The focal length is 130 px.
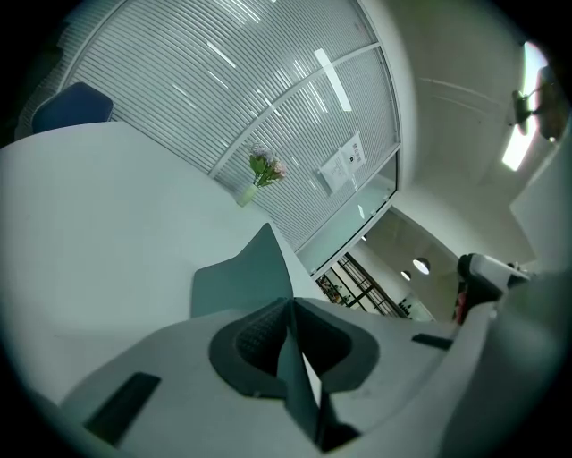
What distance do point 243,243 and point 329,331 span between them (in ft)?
1.22

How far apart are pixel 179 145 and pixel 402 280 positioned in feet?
21.84

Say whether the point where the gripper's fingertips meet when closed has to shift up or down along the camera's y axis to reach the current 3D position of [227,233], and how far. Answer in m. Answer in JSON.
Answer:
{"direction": "up", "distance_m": 0.045}

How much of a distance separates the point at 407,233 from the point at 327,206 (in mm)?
3938

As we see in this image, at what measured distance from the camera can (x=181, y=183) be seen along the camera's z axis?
36.9 centimetres

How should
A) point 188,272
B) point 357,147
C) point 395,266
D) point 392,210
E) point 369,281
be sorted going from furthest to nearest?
point 395,266 → point 392,210 → point 369,281 → point 357,147 → point 188,272

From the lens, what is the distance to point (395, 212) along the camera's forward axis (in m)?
2.01

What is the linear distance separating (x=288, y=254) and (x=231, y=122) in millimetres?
724

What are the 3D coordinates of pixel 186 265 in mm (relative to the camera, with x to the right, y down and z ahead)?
(-171, 59, 192)

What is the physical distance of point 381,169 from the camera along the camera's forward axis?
1.39 m

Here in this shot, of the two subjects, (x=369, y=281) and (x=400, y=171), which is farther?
(x=369, y=281)

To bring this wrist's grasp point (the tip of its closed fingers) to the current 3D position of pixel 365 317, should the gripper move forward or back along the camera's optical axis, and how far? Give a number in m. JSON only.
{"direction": "back", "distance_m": 0.045}

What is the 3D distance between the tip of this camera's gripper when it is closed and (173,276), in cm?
18.4

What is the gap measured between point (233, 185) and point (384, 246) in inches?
214.26

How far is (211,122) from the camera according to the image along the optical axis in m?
0.49

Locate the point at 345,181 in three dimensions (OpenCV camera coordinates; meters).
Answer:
(0.534, -0.452, 1.133)

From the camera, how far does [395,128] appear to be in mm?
996

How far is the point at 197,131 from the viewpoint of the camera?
491 mm

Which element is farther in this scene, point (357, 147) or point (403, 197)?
point (403, 197)

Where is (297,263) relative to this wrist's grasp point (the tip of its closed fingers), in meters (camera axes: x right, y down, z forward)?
(0.039, 0.103, 0.511)

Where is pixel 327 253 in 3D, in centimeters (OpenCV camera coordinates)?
(63.1, 36.6, 203.3)

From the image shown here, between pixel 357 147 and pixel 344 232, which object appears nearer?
pixel 357 147

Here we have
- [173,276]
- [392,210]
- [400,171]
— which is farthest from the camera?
[392,210]

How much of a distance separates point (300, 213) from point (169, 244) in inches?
40.11

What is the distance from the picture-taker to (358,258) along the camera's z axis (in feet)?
17.56

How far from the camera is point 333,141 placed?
2.784 ft

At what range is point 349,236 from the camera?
2.02 meters
